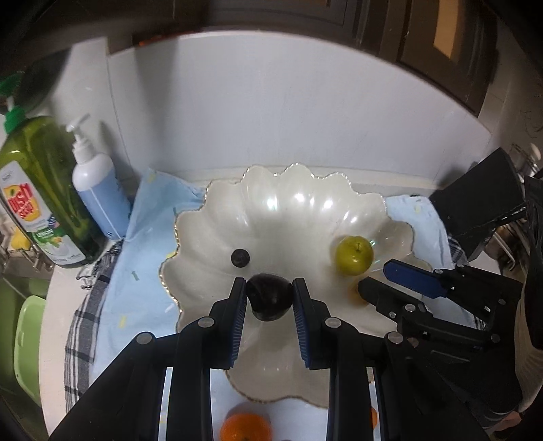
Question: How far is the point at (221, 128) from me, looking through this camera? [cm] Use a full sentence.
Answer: The z-distance from the camera to the point at (221, 128) is 23.2 centimeters.

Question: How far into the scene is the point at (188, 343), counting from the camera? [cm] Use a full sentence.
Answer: From the look of it, the point at (188, 343) is 6.1 centimeters from the camera.

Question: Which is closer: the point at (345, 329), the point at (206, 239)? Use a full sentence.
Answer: Comparing how far the point at (345, 329) and the point at (206, 239) are from the camera, the nearer is the point at (345, 329).

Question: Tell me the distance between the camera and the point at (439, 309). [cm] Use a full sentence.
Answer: The point at (439, 309) has a depth from the camera of 21.8 centimeters.

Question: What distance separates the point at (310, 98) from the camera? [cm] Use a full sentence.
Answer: The point at (310, 98) lies at roughly 21.7 centimeters from the camera.

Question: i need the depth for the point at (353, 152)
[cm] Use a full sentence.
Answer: From the lens, the point at (353, 152) is about 29.0 centimeters away.

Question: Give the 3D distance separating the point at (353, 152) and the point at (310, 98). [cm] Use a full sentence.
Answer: A straight line from the point at (353, 152) to the point at (310, 98) would be 11.5 centimeters long.

